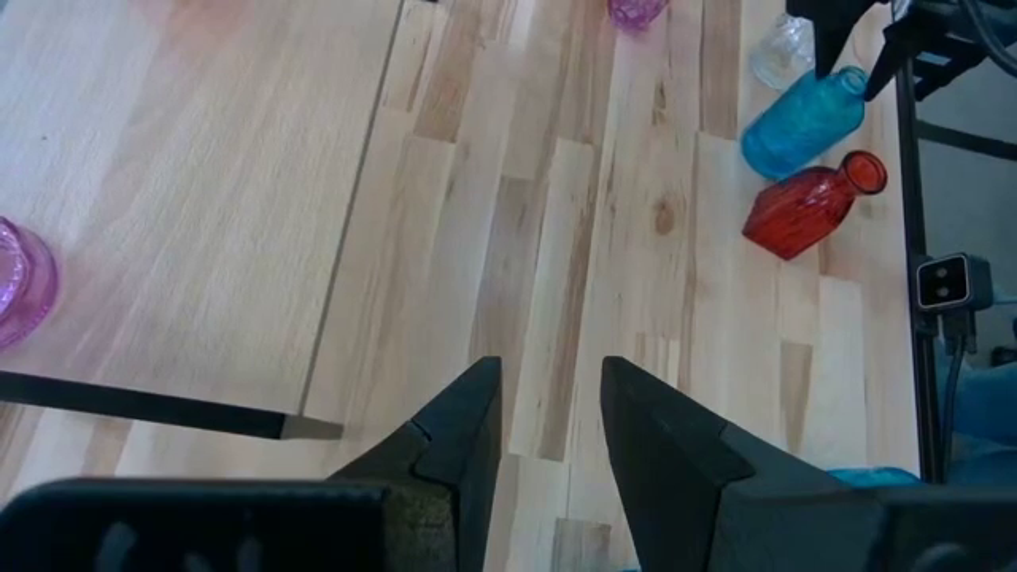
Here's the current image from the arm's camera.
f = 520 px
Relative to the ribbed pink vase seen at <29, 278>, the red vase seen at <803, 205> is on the right in the image.
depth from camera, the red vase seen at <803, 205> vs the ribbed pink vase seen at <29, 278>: farther
